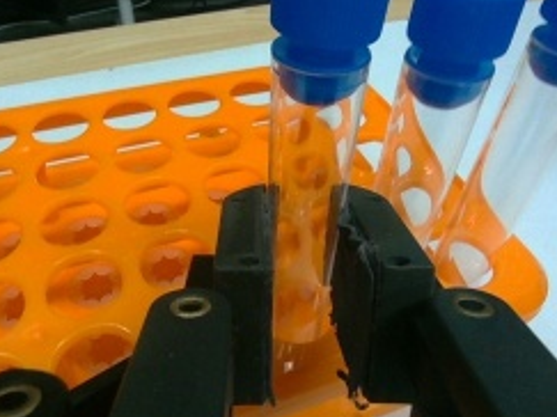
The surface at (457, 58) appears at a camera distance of 7.7 centimeters.
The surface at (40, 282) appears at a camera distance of 11.7 centimeters.
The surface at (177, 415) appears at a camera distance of 5.2 centimeters.
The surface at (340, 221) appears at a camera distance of 8.4 centimeters.
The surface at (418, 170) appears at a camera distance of 8.7 centimeters.
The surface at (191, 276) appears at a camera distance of 8.4 centimeters.
